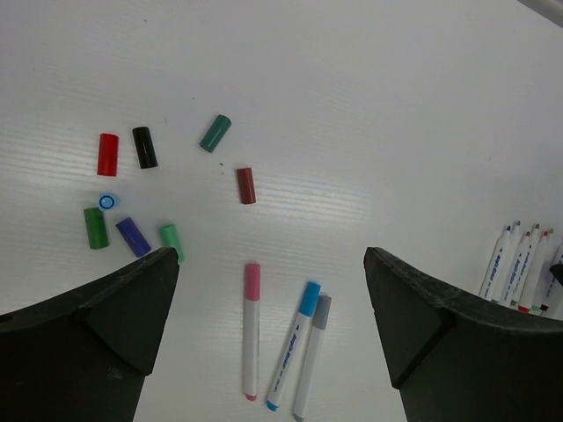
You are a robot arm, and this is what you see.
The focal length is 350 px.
- what's the gap in depth from the surface at x=51, y=354 to the surface at x=504, y=30
I need it in inches.
- About 13 inches further away.
- In terms of distance from the camera, by what margin does the surface at x=421, y=264 exceed the surface at x=183, y=180 in inches?
- I'd say 4 inches.
- Give the depth of the surface at x=68, y=175 relative to the camera. I need it in inches.
- I'd say 10 inches.
- At what distance from the camera does the surface at x=341, y=284 appear in inches?
- Its depth is about 13 inches.
